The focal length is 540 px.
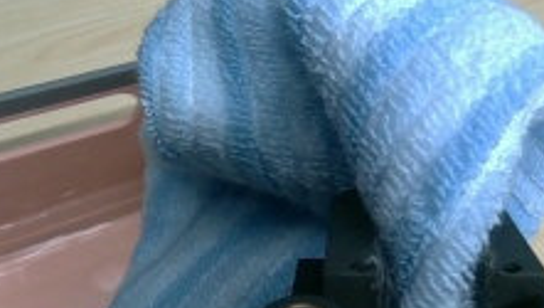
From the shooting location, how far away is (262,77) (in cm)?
10.5

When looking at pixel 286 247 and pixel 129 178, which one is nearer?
pixel 286 247

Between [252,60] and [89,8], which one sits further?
[89,8]

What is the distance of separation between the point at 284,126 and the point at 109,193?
24.0 cm

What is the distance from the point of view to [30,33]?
0.397 metres

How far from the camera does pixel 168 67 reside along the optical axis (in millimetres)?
113

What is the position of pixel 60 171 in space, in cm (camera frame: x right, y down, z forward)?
(-10.6, 1.0, 29.6)

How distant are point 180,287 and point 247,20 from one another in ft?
0.188

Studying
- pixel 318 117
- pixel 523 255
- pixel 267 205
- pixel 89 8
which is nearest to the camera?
pixel 523 255

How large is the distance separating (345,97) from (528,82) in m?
0.030

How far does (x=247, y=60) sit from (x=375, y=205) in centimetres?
3.9

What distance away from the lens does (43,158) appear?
285 mm

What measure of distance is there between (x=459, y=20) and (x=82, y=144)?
0.776 ft

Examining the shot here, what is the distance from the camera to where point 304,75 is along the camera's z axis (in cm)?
10.0

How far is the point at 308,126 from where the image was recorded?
0.101m

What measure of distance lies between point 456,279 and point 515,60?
3.7 centimetres

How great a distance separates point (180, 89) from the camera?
111 mm

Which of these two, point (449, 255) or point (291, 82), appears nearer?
point (449, 255)

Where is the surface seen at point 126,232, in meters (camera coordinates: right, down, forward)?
(-0.081, 0.046, 0.322)

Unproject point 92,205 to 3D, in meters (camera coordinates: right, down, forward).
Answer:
(-0.099, 0.030, 0.321)

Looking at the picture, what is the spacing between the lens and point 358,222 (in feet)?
0.291

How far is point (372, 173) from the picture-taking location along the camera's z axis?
0.279 ft

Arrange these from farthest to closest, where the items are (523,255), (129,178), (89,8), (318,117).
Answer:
(89,8)
(129,178)
(318,117)
(523,255)
